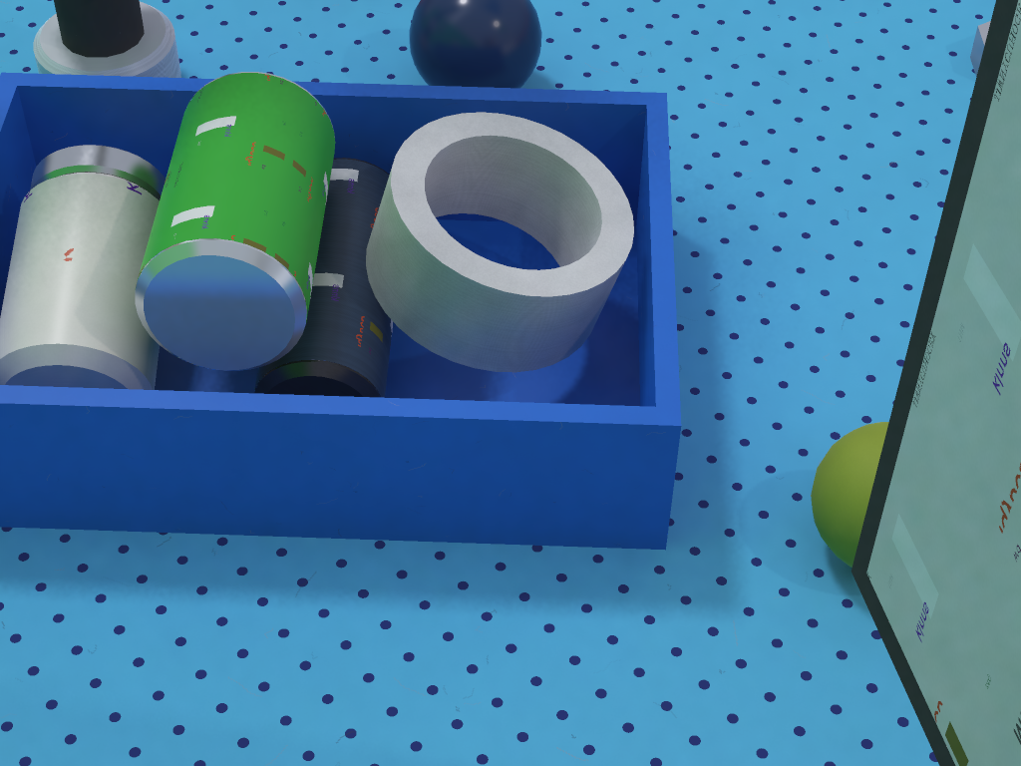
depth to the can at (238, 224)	66.4 cm
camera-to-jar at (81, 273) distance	71.0 cm
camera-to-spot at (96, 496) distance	69.7 cm
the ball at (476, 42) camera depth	85.4 cm
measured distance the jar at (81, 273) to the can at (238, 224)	8.5 cm
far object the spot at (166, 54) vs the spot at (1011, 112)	the spot at (166, 54)
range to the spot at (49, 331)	69.4 cm
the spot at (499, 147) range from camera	75.3 cm
